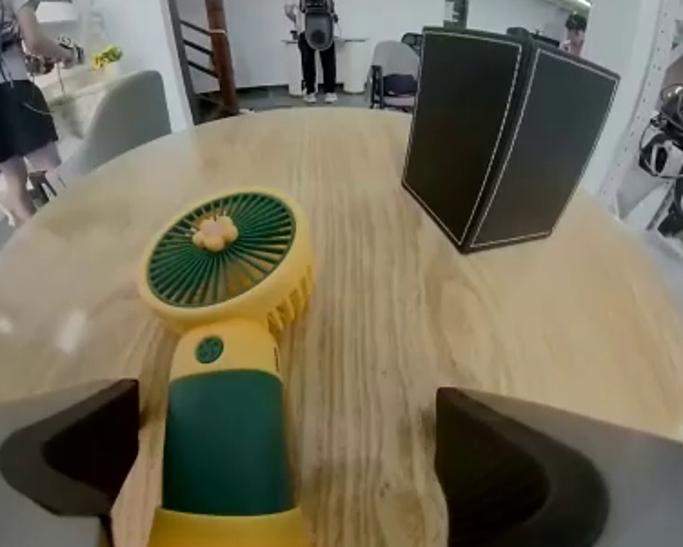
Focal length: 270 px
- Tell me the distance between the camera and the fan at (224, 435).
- about 85 millimeters
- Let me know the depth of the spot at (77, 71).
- about 851 millimeters
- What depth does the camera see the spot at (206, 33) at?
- about 2038 millimeters
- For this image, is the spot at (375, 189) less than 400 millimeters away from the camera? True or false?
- true
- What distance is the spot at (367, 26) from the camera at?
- about 3034 millimeters
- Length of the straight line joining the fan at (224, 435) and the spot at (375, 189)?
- about 195 millimeters
